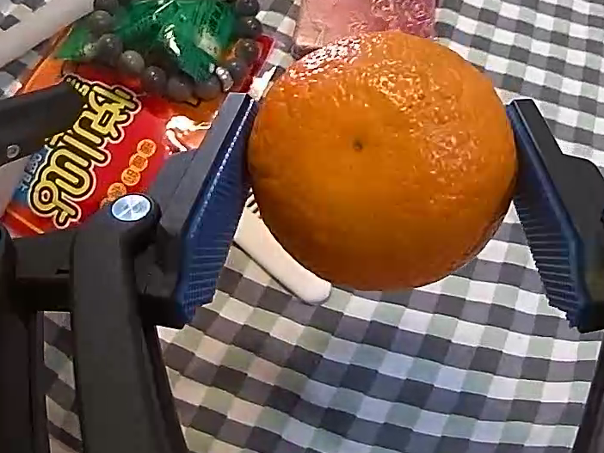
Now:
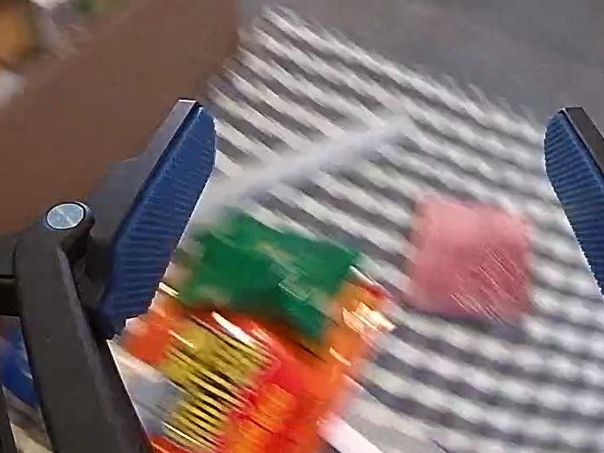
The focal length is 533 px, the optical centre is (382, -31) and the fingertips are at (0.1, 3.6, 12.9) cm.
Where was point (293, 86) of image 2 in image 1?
out of view
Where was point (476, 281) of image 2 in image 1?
[374, 20]
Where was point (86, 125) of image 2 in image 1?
out of view
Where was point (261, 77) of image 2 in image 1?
out of view
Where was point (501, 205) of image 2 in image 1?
out of view
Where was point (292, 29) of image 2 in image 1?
out of view
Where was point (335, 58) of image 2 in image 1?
out of view
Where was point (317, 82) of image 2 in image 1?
out of view
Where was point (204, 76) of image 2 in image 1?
out of view
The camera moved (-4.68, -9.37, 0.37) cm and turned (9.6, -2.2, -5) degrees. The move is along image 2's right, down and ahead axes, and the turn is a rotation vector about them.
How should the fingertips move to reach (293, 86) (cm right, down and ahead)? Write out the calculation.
Match in image 1: out of view, so can't triangulate
Depth by eye ≈ 32.7 cm
Right of the camera ≈ -5.6 cm
Down from the camera ≈ 7.4 cm
From the fingertips = (right, down, depth) - fingertips = (-5.6, 7.4, 32.7) - (0.1, 3.6, 12.9) = (-5.7, 3.8, 19.8) cm
Is that point where the fingertips would close? no
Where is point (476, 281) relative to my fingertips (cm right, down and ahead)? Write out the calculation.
Match in image 1: (374, 20)
Lens distortion: too large to triangulate
Depth by eye ≈ 23.6 cm
Right of the camera ≈ 4.8 cm
Down from the camera ≈ 16.0 cm
From the fingertips = (right, down, depth) - fingertips = (4.8, 16.0, 23.6) - (0.1, 3.6, 12.9) = (4.7, 12.4, 10.7) cm
Is that point where the fingertips would close? no
